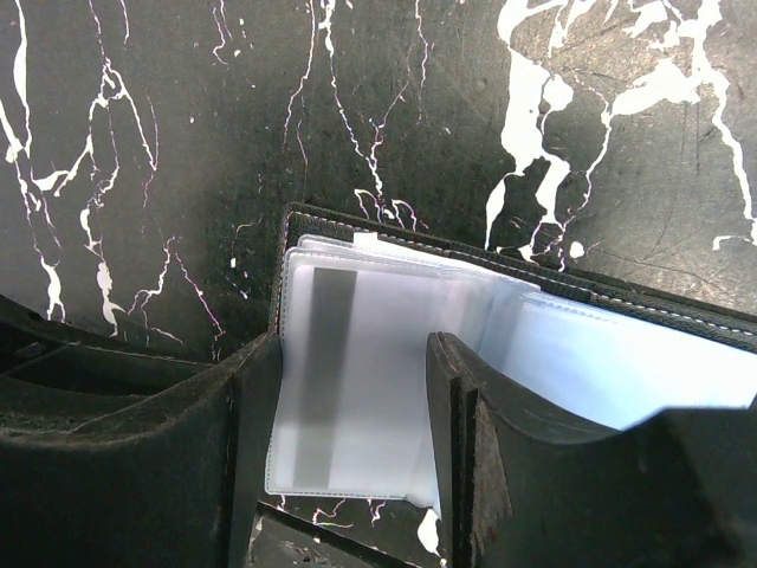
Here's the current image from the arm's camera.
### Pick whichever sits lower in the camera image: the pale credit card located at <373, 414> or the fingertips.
The pale credit card located at <373, 414> is lower in the camera image.

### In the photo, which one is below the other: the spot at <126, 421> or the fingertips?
In the photo, the spot at <126, 421> is below the fingertips.

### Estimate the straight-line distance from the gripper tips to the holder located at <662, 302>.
Around 9.1 cm to the holder located at <662, 302>.

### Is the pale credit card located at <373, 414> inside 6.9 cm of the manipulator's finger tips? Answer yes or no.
yes

